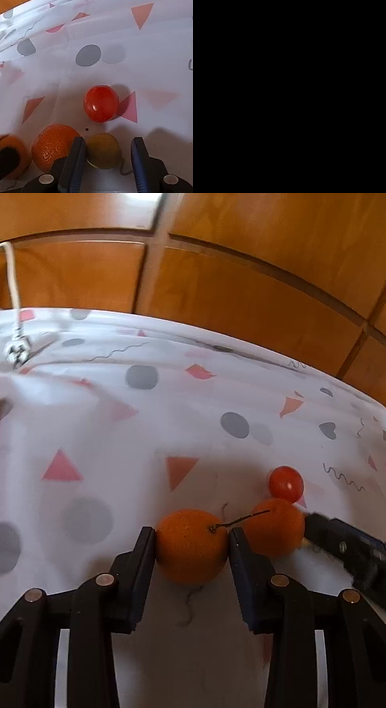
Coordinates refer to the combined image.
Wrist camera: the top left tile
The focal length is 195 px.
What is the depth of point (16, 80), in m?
0.23
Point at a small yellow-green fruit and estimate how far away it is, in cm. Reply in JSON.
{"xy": [102, 150], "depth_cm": 11.9}
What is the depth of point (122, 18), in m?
0.21
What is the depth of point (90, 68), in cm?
20.2
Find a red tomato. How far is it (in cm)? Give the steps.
Pixel: (101, 103)
Opposite edges: (101, 85), (101, 122)
Size in pixels = 122 - 85 = 37 px
Actual size ≈ 2.9 cm
Depth = focal length * actual size / size in pixels = 195 * 2.9 / 37 = 15.3 cm
